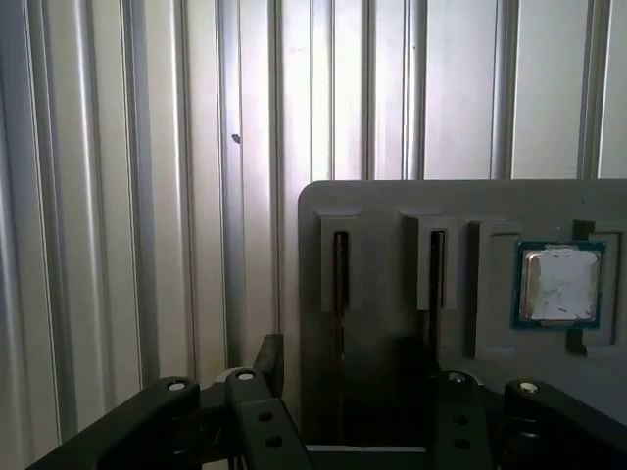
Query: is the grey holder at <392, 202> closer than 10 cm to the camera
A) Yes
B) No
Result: B
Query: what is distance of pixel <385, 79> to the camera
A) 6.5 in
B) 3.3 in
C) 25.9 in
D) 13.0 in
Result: A
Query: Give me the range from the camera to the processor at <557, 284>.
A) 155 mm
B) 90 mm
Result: A
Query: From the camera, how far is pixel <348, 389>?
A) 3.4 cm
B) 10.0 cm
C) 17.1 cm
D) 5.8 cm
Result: C
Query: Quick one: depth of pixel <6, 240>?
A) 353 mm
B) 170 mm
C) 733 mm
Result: B
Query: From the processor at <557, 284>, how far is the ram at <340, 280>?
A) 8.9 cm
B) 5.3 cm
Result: A
